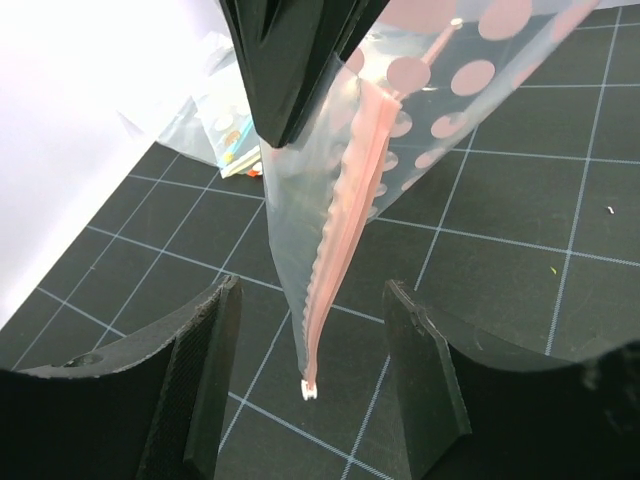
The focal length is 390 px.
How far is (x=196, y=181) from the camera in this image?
21.98 inches

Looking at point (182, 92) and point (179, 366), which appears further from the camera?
point (182, 92)

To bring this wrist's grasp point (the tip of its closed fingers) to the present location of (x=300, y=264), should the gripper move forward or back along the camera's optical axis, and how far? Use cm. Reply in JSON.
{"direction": "forward", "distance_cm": 3.8}

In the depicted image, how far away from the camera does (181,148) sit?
0.609 metres

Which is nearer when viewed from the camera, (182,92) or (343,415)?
(343,415)

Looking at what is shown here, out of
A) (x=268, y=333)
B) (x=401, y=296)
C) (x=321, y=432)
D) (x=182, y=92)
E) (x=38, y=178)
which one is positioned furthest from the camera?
(x=182, y=92)

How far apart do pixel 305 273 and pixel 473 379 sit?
0.124 meters

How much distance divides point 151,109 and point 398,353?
0.670 meters

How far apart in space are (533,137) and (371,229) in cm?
18.9

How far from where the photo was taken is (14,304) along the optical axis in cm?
54.3

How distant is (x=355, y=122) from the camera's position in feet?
0.417

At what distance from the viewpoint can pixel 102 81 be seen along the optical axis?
23.98 inches

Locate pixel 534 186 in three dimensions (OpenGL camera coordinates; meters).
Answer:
(0.199, 0.052, -0.364)

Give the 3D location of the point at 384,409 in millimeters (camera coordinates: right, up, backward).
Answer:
(49, -129, -300)

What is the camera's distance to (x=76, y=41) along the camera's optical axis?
1.872 feet

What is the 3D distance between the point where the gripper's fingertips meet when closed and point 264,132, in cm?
6.3

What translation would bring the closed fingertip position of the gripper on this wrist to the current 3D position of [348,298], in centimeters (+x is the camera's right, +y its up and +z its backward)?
(2.9, -3.4, -21.7)

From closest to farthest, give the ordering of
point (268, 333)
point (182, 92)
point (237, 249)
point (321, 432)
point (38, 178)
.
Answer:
point (321, 432)
point (268, 333)
point (237, 249)
point (38, 178)
point (182, 92)

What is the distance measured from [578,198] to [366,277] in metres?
0.199

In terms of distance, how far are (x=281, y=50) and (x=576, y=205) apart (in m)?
0.316

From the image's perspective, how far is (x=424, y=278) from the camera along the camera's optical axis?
1.150 feet

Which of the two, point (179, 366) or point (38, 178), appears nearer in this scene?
point (179, 366)

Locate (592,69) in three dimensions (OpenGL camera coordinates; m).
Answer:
(0.292, 0.186, -0.417)

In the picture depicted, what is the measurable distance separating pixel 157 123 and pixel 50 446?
68.8 cm

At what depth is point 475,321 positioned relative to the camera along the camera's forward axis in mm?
314

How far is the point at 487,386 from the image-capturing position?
0.205ft

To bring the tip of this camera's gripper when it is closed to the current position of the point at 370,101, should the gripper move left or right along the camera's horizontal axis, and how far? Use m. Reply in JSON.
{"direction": "right", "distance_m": 0.018}
